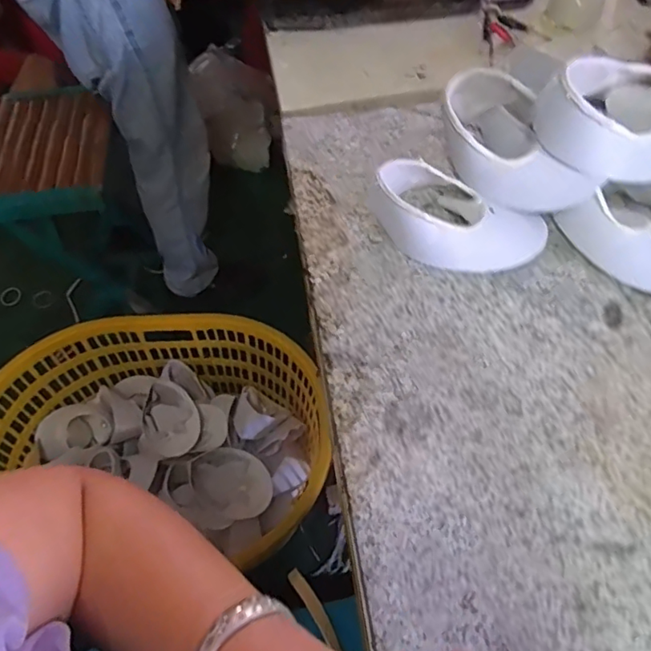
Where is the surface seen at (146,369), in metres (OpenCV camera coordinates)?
(-0.380, 0.093, 1.180)

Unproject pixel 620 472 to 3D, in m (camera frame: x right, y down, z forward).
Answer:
(0.205, 0.102, 0.385)

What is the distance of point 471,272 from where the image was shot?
1.617ft

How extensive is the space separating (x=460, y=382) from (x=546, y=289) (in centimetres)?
12.7

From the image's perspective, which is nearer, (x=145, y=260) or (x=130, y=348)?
(x=130, y=348)

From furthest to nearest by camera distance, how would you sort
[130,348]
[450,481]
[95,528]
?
1. [130,348]
2. [450,481]
3. [95,528]

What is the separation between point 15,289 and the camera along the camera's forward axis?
1536 mm

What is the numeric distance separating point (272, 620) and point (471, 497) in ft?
0.56

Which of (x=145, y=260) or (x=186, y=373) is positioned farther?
(x=145, y=260)

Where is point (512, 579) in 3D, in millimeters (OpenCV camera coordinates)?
(116, 158, 345)

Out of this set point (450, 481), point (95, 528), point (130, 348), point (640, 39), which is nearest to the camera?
point (95, 528)

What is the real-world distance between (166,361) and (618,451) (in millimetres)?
932

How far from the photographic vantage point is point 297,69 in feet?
2.39

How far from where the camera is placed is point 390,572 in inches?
13.80

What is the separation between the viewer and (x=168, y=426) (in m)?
1.00

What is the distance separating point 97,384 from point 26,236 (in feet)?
1.06

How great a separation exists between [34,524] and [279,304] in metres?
1.08

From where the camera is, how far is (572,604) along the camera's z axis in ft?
1.10

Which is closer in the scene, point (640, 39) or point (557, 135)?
point (557, 135)

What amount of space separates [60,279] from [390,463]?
1389 millimetres

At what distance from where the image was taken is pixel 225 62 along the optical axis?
1.60 m

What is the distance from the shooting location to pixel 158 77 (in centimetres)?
98.1

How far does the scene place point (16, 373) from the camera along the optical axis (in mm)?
1033
